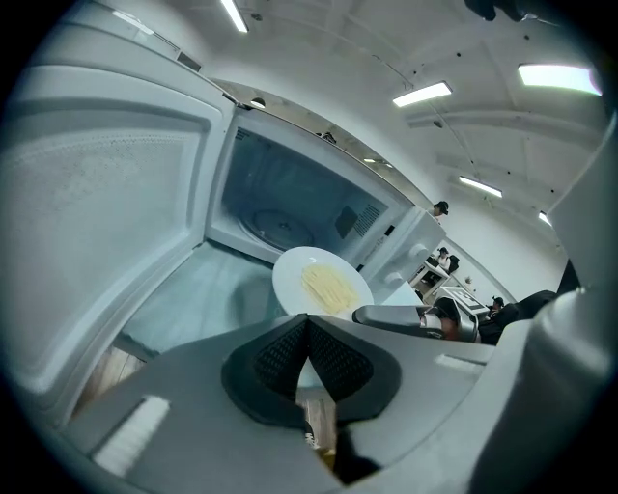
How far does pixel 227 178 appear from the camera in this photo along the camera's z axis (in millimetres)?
218

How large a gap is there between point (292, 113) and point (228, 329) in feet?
16.033

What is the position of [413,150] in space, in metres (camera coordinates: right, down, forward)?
(3.066, -2.818, 3.283)

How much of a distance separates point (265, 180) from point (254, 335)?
1.487 feet

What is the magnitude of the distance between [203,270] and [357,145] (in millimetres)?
4737

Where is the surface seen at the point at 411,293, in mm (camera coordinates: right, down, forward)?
(459, 217, 558)

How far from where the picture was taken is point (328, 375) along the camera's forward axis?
7.4 centimetres

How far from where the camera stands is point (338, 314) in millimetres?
168

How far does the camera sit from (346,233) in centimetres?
35.2

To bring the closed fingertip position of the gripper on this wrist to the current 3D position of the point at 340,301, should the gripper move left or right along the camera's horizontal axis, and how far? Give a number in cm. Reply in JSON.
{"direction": "right", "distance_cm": 3.3}

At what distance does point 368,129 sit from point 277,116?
14.351 ft

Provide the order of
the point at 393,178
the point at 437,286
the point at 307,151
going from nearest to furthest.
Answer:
the point at 307,151, the point at 437,286, the point at 393,178

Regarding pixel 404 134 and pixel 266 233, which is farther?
pixel 404 134

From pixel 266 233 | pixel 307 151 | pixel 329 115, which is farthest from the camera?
pixel 329 115

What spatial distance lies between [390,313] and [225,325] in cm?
21.1

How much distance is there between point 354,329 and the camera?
0.248 ft

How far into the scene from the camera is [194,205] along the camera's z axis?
6.74 inches

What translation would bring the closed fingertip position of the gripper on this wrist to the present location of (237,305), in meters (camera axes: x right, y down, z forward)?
(-0.117, 0.037, 0.088)

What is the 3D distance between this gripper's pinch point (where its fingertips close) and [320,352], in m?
0.031

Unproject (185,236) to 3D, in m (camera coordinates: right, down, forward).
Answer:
(-0.185, -0.013, 0.180)

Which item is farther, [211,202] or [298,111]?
[298,111]

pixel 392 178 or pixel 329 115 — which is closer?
pixel 329 115

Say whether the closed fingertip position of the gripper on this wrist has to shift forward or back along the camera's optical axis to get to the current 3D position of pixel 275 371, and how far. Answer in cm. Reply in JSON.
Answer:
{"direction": "back", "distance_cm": 4.7}

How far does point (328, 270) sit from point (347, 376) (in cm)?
15.8

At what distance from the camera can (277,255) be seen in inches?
10.97

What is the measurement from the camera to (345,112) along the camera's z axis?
2814 mm

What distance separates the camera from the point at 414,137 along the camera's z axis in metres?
3.071
